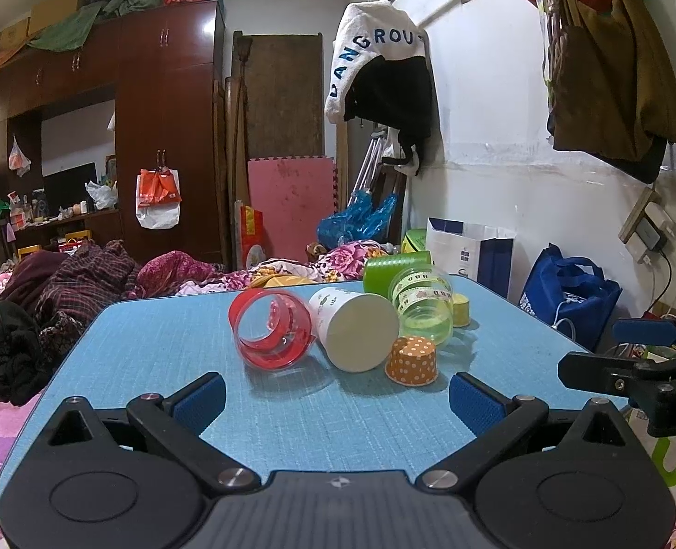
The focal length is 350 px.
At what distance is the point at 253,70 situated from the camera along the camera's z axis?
7.833 ft

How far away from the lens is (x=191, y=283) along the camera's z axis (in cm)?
122.7

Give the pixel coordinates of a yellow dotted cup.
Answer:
[460, 309]

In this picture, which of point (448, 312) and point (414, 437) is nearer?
point (414, 437)

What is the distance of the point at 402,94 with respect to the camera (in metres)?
1.281

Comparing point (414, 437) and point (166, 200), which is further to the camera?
point (166, 200)

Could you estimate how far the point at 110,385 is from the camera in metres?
0.261

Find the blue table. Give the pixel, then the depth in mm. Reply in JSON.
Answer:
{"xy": [160, 339], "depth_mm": 351}

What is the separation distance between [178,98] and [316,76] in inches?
45.22

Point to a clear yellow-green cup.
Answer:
[422,303]

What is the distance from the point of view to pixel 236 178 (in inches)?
96.46

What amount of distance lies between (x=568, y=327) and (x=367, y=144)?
2.112 m

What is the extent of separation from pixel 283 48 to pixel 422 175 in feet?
6.113

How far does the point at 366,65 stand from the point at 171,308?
118.7 cm

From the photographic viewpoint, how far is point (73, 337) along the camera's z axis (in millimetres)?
765

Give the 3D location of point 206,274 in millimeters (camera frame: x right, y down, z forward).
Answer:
(-511, -4, 1286)

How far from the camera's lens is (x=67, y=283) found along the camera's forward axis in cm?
87.4

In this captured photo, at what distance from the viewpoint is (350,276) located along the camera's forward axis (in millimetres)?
1271

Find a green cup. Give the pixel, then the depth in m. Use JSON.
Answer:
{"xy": [395, 266], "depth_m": 0.424}

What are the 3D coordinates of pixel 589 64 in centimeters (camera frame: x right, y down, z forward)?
(42.4, -37.1, 39.1)

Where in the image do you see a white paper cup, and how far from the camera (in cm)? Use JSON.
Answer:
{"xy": [358, 329], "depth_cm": 29.3}

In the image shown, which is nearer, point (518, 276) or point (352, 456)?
point (352, 456)

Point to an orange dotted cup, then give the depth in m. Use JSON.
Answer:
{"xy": [412, 360], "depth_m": 0.283}
